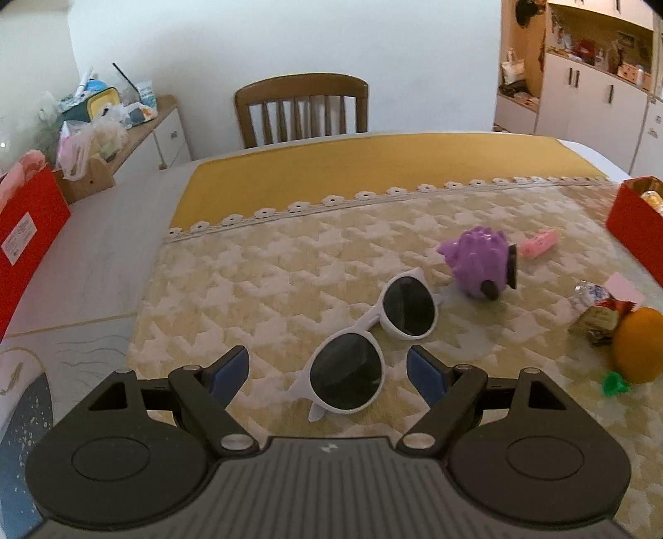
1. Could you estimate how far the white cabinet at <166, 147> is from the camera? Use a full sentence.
The camera depth at the white cabinet at <166, 147> is 28 inches.
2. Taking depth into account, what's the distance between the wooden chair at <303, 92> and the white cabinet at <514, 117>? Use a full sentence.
Between the wooden chair at <303, 92> and the white cabinet at <514, 117>, the distance is 92 inches.
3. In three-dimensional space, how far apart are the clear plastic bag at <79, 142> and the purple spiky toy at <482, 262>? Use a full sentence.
The estimated distance from the purple spiky toy at <482, 262> to the clear plastic bag at <79, 142> is 24 inches.
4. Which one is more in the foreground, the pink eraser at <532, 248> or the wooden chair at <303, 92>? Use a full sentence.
Of the pink eraser at <532, 248> and the wooden chair at <303, 92>, the camera is closer to the pink eraser.
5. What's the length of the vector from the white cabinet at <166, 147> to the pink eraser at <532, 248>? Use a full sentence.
The distance of the white cabinet at <166, 147> from the pink eraser at <532, 248> is about 34 inches.
